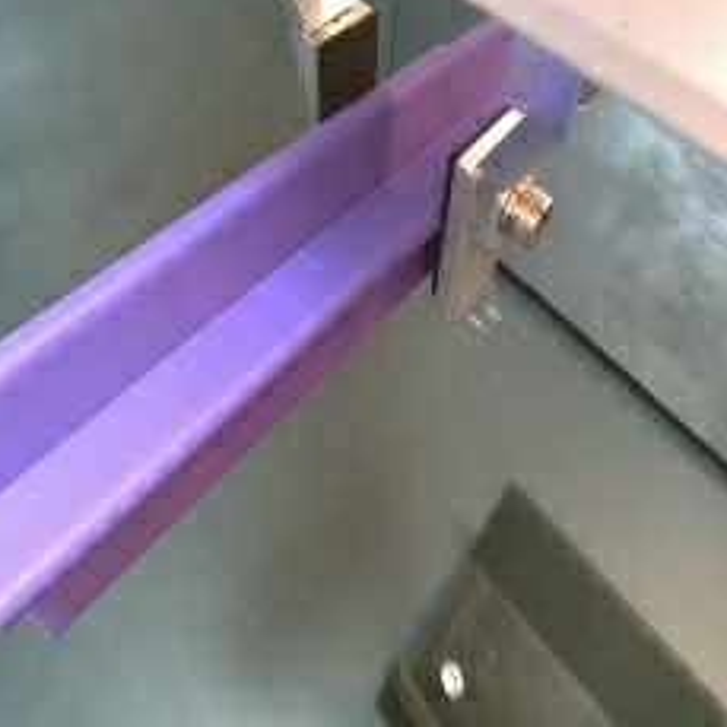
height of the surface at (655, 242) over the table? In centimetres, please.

5.5 cm

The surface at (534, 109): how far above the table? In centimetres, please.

21.5 cm

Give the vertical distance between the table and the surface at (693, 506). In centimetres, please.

0.0 cm

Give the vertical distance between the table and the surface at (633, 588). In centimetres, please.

0.0 cm

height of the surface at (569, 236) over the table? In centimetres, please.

3.7 cm

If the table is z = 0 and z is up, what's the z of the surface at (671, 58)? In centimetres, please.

25.1 cm

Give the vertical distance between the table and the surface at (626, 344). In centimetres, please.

1.9 cm

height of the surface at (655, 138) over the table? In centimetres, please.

8.5 cm

